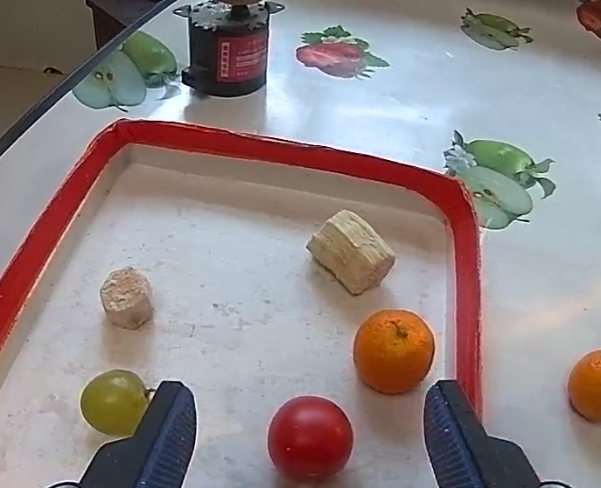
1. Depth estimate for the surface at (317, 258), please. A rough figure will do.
approx. 0.27 m
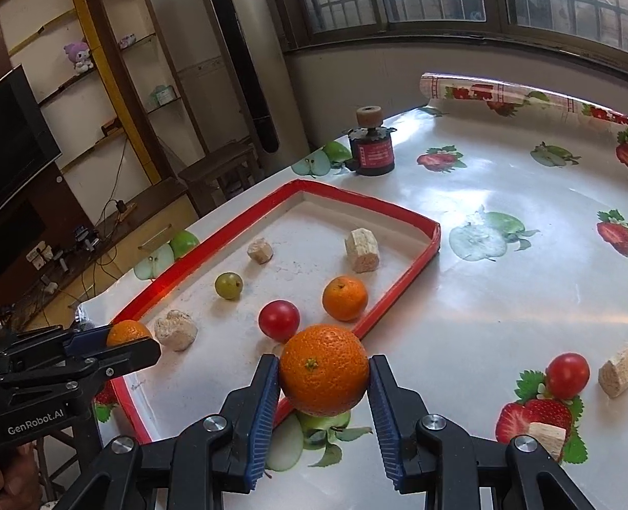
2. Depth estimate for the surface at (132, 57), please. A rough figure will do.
approx. 1.46 m
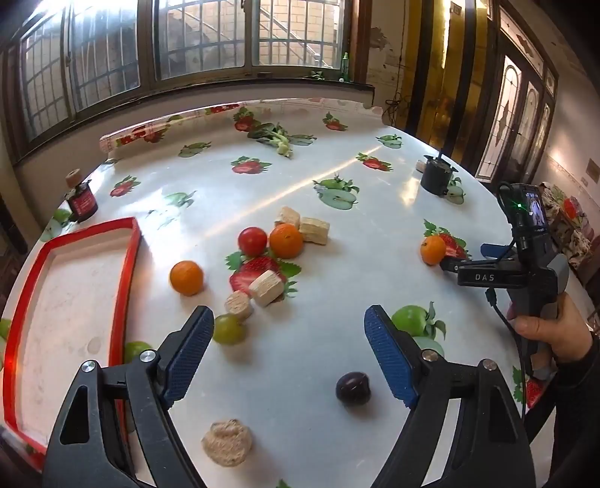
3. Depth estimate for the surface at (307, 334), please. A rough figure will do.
approx. 0.20 m
